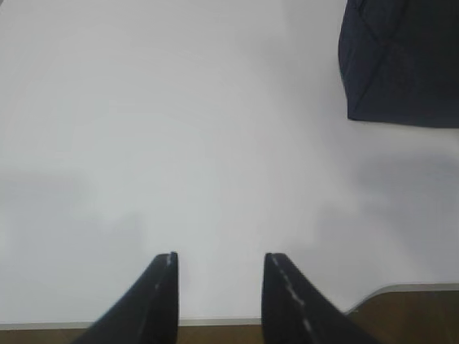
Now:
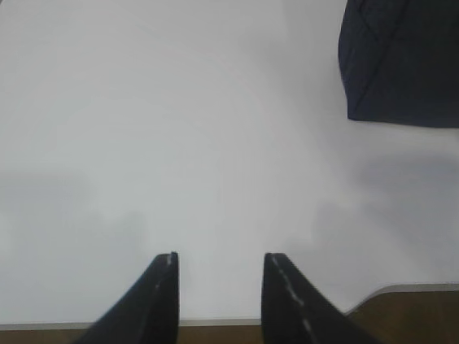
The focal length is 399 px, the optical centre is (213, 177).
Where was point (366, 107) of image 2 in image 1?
[366, 108]
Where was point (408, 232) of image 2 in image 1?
[407, 233]
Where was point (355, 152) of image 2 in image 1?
[354, 152]
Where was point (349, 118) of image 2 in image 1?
[349, 118]
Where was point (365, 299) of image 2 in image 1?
[364, 299]
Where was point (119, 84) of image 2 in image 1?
[119, 85]
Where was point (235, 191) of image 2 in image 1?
[235, 191]
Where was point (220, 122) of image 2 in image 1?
[220, 122]
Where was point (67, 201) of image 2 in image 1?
[67, 201]
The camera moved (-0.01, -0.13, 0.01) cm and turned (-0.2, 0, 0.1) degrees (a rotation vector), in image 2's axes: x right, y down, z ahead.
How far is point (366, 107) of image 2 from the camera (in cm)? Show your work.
In image 1: (366, 108)
Lens distortion: small
Without the rotation = (366, 108) rotated by (0.2, 0, -0.1) degrees = (366, 106)
Shift in y = 106 - 107 = -1 px, too small to triangulate
Depth ≈ 37.1 cm
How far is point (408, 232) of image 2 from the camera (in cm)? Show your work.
In image 1: (407, 233)
Lens distortion: small
Without the rotation = (407, 233) rotated by (0.2, 0, -0.1) degrees = (407, 231)
Shift in x = 407 - 408 = -1 px, too small to triangulate
Depth ≈ 32.5 cm
